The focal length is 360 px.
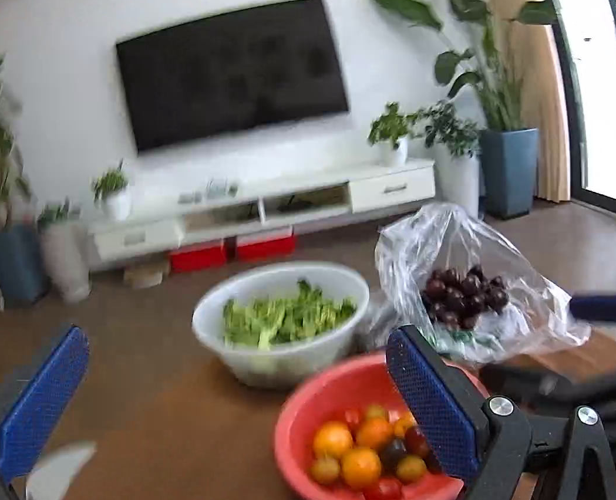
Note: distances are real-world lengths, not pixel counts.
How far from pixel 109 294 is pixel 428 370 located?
7.523 ft

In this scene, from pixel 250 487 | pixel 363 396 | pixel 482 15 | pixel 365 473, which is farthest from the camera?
pixel 482 15

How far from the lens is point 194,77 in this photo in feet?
6.244

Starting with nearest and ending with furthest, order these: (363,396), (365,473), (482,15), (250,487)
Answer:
(365,473) → (250,487) → (363,396) → (482,15)

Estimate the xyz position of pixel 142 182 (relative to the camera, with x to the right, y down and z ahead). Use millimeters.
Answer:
(-1044, -426, 2101)

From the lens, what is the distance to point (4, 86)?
168.6 centimetres

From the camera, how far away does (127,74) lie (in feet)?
5.959

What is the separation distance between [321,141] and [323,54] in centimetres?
54.8

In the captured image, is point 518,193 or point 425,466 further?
point 518,193

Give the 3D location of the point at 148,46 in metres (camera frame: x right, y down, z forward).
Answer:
(-0.920, -1.243, 1.787)

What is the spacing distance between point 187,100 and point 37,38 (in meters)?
1.256

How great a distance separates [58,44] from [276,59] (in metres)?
1.492

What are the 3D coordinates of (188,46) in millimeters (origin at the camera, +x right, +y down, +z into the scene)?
(-671, -1220, 1836)

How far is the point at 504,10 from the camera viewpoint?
192.6 centimetres

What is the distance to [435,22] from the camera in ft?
5.935

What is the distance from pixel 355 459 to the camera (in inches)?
10.91

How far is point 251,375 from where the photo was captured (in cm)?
41.0

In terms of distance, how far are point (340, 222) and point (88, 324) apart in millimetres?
1584

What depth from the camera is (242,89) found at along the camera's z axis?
6.488 feet

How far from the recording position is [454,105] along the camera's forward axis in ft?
6.988

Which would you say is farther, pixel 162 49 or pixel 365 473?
pixel 162 49

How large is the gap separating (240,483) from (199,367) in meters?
0.223
